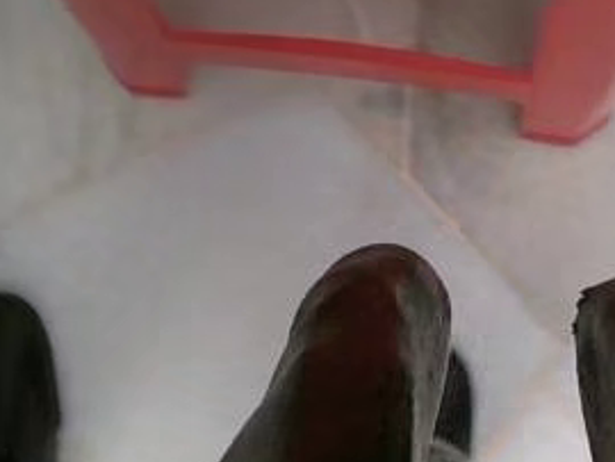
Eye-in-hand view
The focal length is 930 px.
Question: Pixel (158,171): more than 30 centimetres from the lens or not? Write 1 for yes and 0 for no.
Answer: 1

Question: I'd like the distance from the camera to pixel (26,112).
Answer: About 67 centimetres from the camera.

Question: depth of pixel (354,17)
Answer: Maybe 65 centimetres.

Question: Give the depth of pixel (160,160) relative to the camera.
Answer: Approximately 66 centimetres.

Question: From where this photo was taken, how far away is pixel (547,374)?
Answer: Pixel (547,374) sits about 63 centimetres away.

